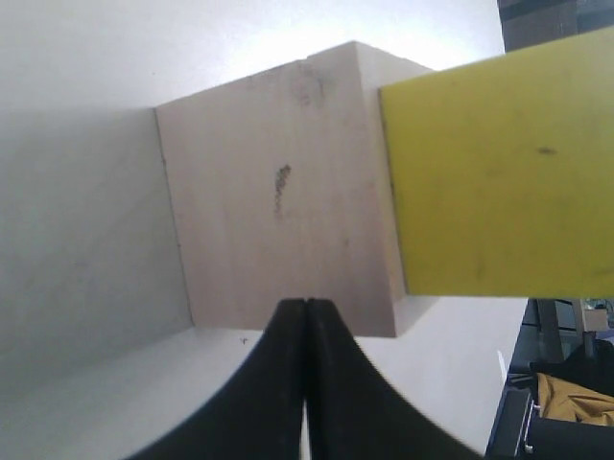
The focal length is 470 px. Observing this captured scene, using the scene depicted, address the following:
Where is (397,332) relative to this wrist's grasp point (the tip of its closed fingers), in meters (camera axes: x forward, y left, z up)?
(0.016, -0.025, -0.004)

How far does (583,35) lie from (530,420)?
0.523 m

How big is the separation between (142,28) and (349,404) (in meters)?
0.148

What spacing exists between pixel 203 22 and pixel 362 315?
0.134 m

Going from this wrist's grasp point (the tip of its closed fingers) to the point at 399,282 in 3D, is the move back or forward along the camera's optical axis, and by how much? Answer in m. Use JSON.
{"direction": "forward", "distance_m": 0.018}

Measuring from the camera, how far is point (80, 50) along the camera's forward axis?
0.481ft

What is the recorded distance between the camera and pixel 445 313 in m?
0.409

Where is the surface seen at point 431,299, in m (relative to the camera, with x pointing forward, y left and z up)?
(0.153, -0.041, -0.029)

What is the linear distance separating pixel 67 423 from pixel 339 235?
0.298 ft

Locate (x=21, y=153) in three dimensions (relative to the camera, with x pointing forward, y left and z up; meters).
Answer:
(0.129, 0.077, 0.015)

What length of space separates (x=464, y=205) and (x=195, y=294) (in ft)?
0.329

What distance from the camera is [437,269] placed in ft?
0.457

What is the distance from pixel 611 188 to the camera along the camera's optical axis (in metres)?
0.110

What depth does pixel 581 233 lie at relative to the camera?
0.117 m

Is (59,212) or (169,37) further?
(169,37)

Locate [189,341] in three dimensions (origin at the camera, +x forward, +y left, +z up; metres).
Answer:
(0.169, 0.041, -0.047)

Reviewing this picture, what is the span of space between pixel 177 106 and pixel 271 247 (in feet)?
0.181

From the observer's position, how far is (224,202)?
0.155m

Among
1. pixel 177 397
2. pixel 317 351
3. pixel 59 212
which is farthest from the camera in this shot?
pixel 177 397

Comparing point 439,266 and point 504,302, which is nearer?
point 439,266

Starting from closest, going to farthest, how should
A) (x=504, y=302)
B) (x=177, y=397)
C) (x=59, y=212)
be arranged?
(x=59, y=212) < (x=177, y=397) < (x=504, y=302)

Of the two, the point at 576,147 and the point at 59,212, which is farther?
the point at 59,212

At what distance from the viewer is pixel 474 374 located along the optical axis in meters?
0.459

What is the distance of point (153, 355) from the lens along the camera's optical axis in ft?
0.513

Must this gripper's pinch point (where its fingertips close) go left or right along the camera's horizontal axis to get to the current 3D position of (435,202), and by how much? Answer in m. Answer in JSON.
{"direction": "right", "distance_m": 0.035}

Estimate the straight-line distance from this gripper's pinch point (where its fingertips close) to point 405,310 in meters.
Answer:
0.034

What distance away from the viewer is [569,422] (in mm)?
507
